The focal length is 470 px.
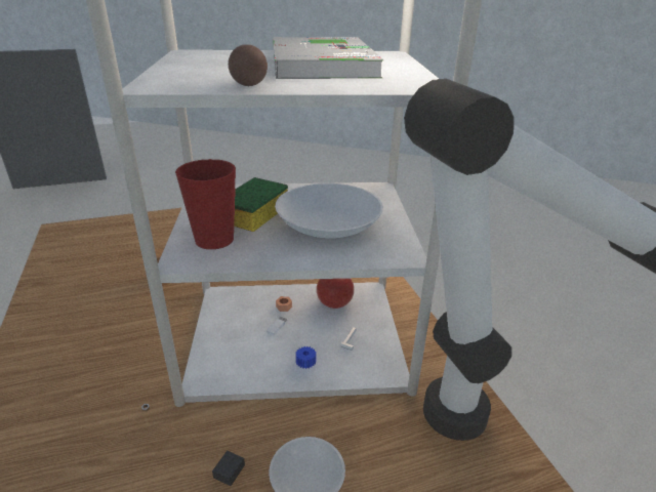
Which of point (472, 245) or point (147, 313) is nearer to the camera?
point (472, 245)

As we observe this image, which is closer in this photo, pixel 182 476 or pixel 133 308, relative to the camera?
pixel 182 476

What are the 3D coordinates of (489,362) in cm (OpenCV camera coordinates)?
(19.3, 13.9, 56.5)

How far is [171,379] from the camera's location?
64.0cm

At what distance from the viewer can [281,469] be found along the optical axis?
578 mm

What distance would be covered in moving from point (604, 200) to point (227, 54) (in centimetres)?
49.9

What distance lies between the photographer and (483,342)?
1.802 feet

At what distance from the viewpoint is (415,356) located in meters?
0.652

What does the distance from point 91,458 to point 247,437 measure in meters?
0.194

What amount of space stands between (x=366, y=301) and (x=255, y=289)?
208 mm

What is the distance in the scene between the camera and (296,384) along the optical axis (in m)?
0.690

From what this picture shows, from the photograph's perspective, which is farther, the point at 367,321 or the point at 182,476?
the point at 367,321

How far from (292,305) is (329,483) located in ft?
1.104

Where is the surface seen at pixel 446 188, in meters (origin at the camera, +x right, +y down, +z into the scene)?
(0.110, -0.054, 0.441)

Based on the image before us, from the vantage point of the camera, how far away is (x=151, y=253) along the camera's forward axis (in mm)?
538

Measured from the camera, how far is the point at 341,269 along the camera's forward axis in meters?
0.577

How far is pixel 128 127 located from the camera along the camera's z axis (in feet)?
1.530
